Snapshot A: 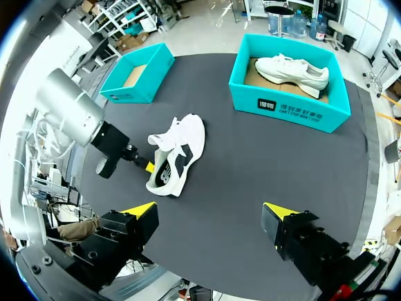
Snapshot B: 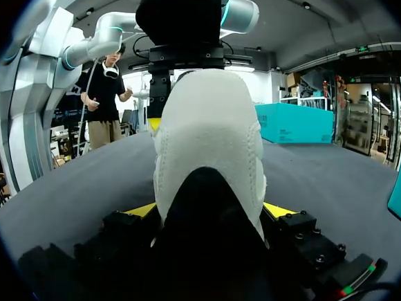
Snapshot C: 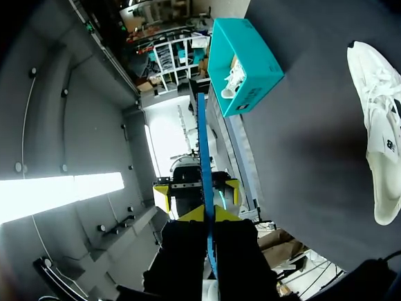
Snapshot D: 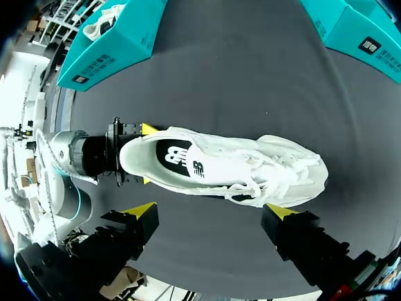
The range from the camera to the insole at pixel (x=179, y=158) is 22.4 cm.
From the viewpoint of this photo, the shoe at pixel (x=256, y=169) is 14.5 cm away.
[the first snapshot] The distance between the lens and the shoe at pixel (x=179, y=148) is 44.0 cm.
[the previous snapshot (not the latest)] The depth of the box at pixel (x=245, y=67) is 34.1 cm.
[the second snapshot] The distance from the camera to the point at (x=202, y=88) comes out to 8.1 cm.
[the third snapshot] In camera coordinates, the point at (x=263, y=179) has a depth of 74.7 cm.
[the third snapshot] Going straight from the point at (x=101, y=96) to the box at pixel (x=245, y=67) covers 457.1 cm.
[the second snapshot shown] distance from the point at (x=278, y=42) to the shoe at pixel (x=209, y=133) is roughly 520.9 cm
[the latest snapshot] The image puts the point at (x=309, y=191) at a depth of 14.6 cm.
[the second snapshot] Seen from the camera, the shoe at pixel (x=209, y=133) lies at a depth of 7.3 cm.
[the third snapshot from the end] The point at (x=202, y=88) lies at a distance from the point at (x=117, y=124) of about 154.3 cm.
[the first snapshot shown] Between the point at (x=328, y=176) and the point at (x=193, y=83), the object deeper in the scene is the point at (x=193, y=83).
